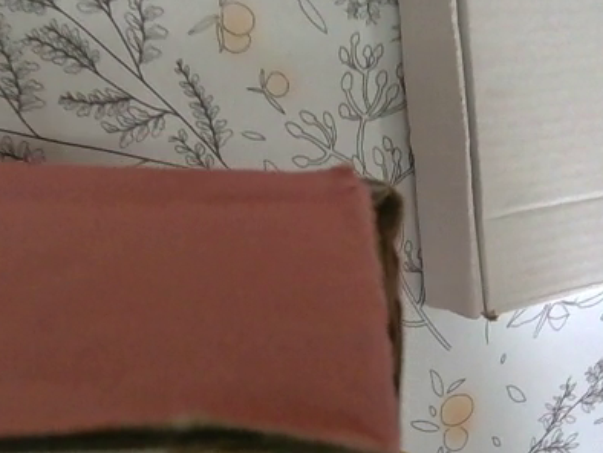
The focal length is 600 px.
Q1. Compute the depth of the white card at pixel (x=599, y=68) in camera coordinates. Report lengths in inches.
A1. 6.6 inches.

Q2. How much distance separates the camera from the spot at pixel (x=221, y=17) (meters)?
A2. 0.161 meters.

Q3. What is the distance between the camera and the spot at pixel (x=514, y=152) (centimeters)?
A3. 16.1 centimeters.

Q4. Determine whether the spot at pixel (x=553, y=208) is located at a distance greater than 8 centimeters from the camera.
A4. Yes.

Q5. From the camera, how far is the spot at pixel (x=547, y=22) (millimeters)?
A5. 160 millimeters.

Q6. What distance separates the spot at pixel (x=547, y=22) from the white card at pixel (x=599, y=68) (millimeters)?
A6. 22 millimeters.

